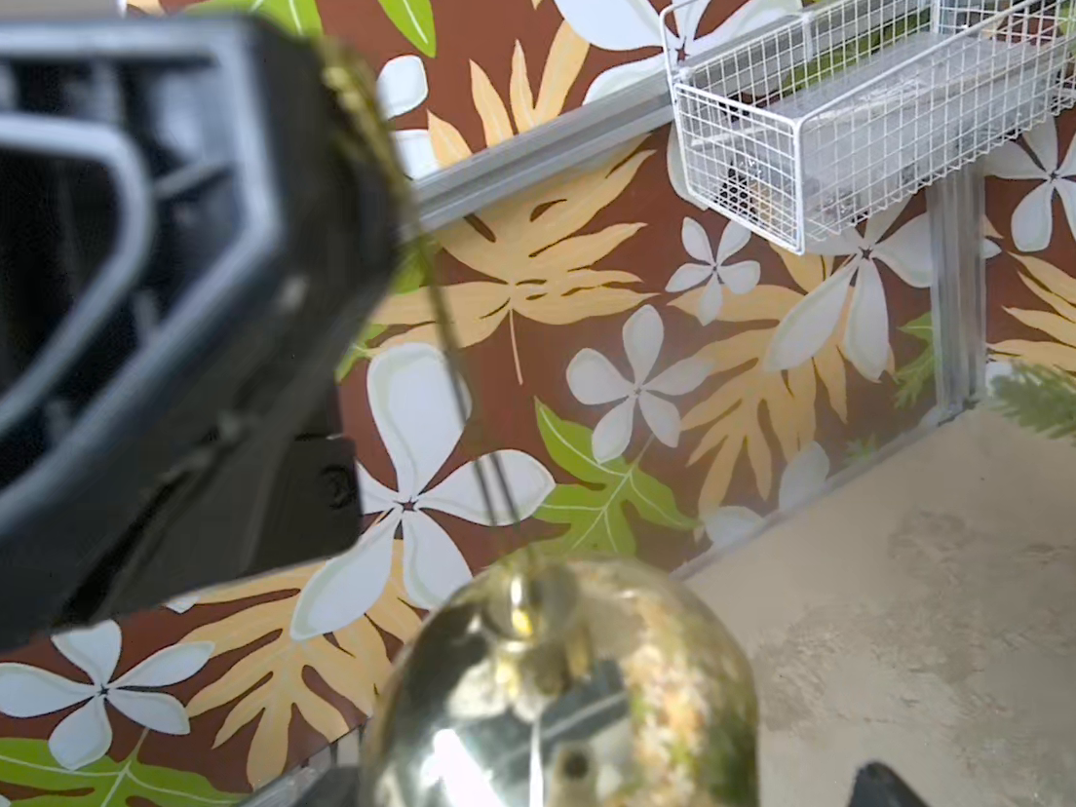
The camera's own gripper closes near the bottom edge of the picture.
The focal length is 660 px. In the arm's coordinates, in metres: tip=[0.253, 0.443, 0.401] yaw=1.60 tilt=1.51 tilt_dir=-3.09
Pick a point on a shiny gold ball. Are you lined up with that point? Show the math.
Shiny gold ball: at (557, 776)
Where the gripper would land, going straight down: (606, 805)
Gap right in the image ≈ 0.004 m
Gap up in the image ≈ -0.013 m (measured in the arm's xy plane; from this camera angle, the point appears above the landing spot)
Image right, in the arm's axes = (cos(yaw), sin(yaw)) = (cos(1.60), sin(1.60)) = (-0.029, 1.000)
Image up, in the arm's axes = (-sin(yaw), cos(yaw)) = (-1.000, -0.029)
Move = gap right × image right + gap up × image up = 0.004 × (-0.029, 1.000) + (-0.013) × (-1.000, -0.029) = (0.013, 0.004) m
New position = tip + move = (0.253, 0.443) + (0.013, 0.004) = (0.266, 0.447) m
Length of the move = √(0.013² + 0.004²) = 0.014 m
Lined up (within 0.02 m)? 0.014 < 0.02, so yes
